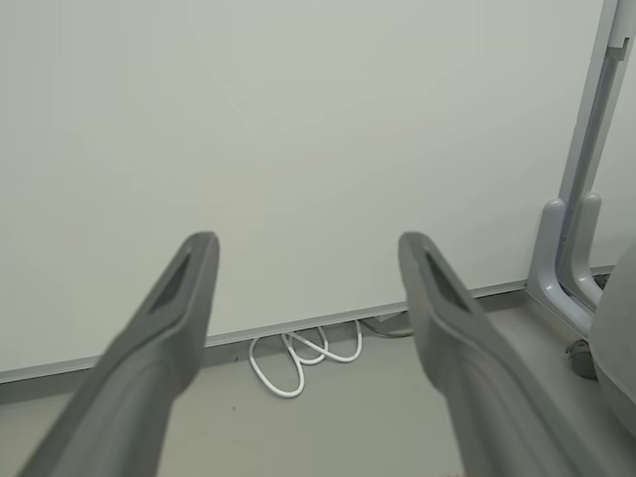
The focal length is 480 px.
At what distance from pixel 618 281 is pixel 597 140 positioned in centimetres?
28.2

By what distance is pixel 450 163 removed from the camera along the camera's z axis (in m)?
0.72

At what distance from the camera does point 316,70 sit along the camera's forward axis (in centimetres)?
60.2

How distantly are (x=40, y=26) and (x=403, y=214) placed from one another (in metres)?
0.53

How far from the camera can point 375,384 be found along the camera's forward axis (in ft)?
2.55

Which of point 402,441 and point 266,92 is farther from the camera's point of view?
point 402,441

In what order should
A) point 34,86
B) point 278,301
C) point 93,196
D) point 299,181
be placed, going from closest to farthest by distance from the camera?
point 34,86 → point 93,196 → point 299,181 → point 278,301

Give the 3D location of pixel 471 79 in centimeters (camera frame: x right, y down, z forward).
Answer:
(21.8, -22.5, 66.2)

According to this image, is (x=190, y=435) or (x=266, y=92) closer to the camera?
(x=266, y=92)

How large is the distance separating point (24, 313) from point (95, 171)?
238mm

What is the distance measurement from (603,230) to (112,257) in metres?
0.84

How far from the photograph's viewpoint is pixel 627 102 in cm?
74.9

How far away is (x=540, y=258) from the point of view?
0.86 m

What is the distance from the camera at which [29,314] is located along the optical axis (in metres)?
0.67

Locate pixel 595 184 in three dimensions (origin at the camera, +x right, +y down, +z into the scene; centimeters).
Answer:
(48.4, -9.4, 82.0)

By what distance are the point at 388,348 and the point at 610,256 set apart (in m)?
0.47

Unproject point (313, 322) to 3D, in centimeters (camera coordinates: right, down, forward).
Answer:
(-0.8, 13.9, 79.9)

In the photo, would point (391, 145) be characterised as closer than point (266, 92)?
No

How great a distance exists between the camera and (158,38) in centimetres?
54.0

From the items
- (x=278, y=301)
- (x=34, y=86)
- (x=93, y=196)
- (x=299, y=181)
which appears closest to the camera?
(x=34, y=86)

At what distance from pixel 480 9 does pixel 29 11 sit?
543 millimetres

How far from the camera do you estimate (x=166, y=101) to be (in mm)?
575

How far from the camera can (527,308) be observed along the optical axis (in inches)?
36.84
